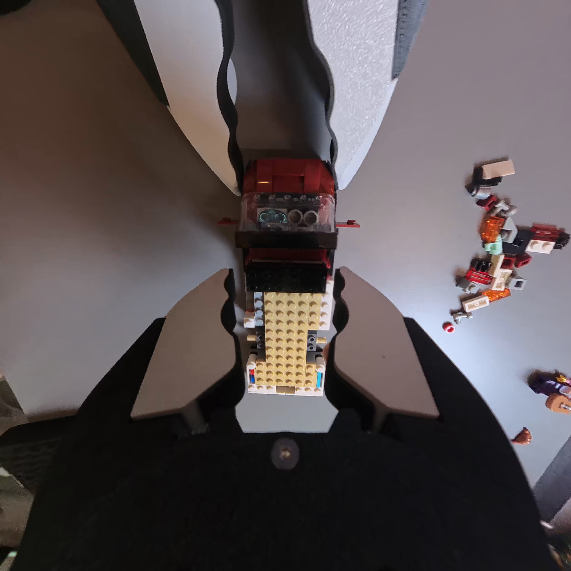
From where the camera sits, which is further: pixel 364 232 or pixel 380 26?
pixel 364 232

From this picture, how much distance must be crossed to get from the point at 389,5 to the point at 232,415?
125 mm

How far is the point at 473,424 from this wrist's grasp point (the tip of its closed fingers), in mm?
106

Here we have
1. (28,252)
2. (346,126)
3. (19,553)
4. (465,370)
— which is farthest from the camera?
(465,370)

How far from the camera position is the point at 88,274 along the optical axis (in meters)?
0.190

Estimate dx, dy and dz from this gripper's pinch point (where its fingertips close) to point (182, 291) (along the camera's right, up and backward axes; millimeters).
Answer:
(-83, -13, -49)

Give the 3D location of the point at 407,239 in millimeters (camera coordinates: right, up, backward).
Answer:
(86, 32, -169)

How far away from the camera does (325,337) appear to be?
193mm

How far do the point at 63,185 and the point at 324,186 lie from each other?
0.178 metres

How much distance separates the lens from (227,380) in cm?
6.9

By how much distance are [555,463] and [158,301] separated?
1.412 ft

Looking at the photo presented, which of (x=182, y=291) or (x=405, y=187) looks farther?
(x=182, y=291)

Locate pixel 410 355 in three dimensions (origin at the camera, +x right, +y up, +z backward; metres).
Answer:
(0.040, -0.022, -0.076)

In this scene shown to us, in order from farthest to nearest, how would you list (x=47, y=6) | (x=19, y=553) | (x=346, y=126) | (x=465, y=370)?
(x=465, y=370), (x=47, y=6), (x=346, y=126), (x=19, y=553)

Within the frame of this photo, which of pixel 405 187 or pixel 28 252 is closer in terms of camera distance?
pixel 405 187

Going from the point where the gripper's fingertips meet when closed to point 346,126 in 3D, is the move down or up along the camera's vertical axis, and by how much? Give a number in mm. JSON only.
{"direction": "up", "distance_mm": 59}

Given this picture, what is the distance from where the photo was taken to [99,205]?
0.553ft

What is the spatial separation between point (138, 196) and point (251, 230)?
0.347 feet

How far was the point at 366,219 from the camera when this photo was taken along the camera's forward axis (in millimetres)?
165

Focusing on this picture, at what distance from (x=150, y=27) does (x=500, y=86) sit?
0.573 ft

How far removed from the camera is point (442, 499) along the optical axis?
0.142 ft

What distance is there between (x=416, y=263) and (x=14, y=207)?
29.3 cm

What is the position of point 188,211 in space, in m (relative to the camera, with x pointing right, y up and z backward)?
(-0.068, 0.052, -0.168)

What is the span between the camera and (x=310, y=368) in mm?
191

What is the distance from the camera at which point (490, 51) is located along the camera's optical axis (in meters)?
0.127

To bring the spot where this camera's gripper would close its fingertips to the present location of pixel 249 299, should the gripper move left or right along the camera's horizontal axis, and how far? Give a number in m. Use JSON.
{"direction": "left", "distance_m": 0.027}

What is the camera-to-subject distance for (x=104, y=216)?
0.563 ft
